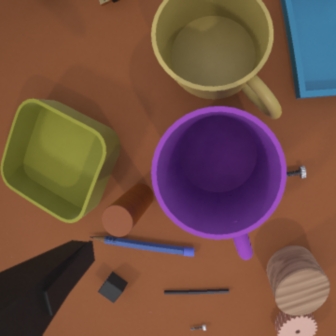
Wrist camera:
* **nearer of the cylinder seen at (127, 210) and the tray seen at (59, 158):** the cylinder
* **the bolt seen at (299, 172) range from camera:** 26.0 cm
* **the pencil seen at (145, 245) depth from viewpoint:** 29.5 cm
* **lens-to-mug seen at (219, 174) distance:** 27.6 cm
* **the point at (204, 102) distance from viewpoint:** 27.2 cm
* **the point at (263, 295) depth estimate:** 29.3 cm
* **the point at (202, 126) depth:** 27.2 cm
* **the point at (265, 78) camera distance:** 25.9 cm
